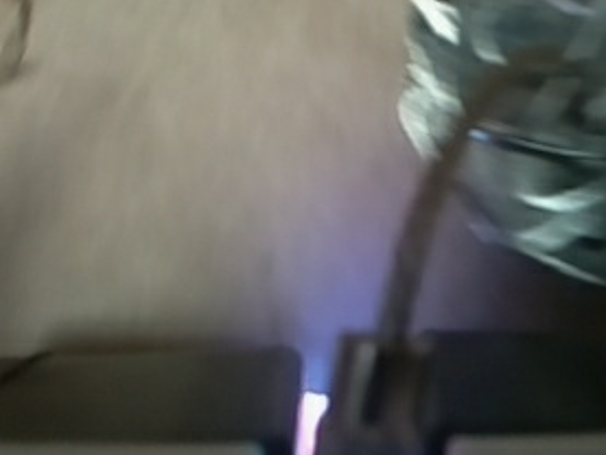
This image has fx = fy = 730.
So how far away from us is point (x=12, y=162) in this picture?
2.7 in
Need depth of point (x=574, y=68) from the camera.
2.5 in
I'm wondering how far point (x=563, y=333) is from point (x=530, y=68).
1.0 in
Between point (x=12, y=162) and point (x=554, y=217), what's the distance?
2.0 in
What is the depth value of point (x=1, y=300)?
2.8 in
